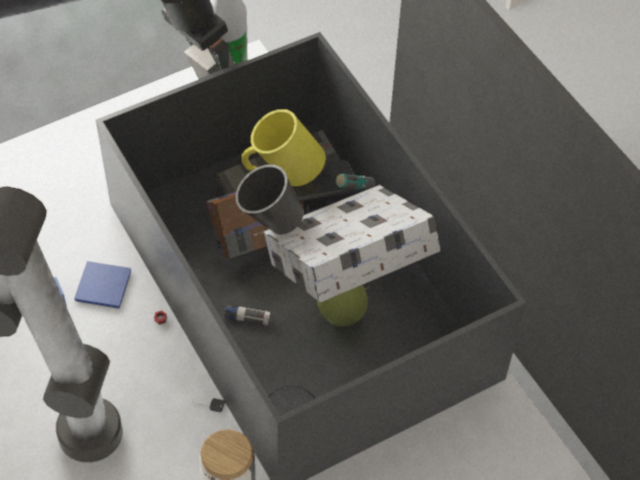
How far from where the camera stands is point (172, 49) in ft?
8.792

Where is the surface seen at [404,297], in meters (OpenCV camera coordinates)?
(0.136, 0.093, 2.174)

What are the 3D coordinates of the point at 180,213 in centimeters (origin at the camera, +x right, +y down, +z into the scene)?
(-23.4, -4.4, 226.1)

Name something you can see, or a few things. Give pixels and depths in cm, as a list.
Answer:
- jar (227, 457): 184.3 cm
- cup (270, 199): 206.5 cm

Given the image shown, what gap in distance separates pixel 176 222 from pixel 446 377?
1.831 ft

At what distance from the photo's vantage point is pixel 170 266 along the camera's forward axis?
6.628 ft

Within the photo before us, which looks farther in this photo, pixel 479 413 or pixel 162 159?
pixel 162 159

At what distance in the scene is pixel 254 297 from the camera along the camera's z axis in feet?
7.112

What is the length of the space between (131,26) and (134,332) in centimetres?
71.1

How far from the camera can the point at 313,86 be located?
2300 millimetres

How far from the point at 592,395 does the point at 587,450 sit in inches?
6.94

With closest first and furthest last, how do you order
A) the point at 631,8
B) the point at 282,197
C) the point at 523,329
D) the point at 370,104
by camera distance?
the point at 282,197
the point at 370,104
the point at 523,329
the point at 631,8

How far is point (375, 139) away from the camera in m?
2.159

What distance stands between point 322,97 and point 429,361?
0.598m

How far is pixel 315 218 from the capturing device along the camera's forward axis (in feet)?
6.806

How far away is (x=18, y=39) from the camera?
2443mm

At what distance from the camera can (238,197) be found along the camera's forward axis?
6.617 ft

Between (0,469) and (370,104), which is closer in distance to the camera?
(0,469)
